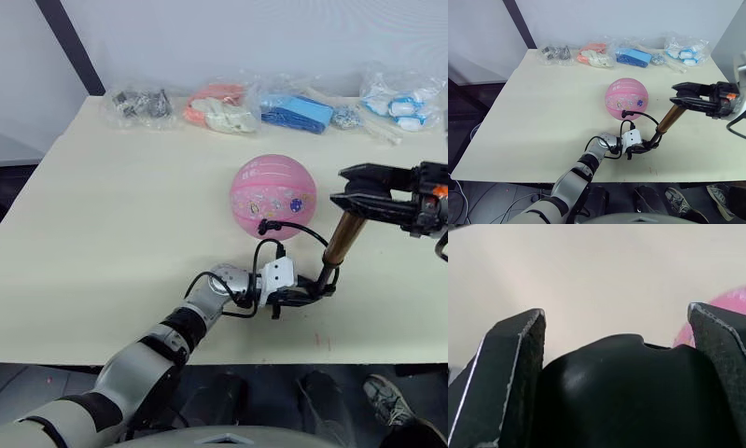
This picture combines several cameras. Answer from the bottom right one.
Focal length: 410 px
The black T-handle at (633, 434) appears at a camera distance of 0.07 metres.
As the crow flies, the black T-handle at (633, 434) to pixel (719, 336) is 0.03 metres.
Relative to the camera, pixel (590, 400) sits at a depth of 0.08 metres.
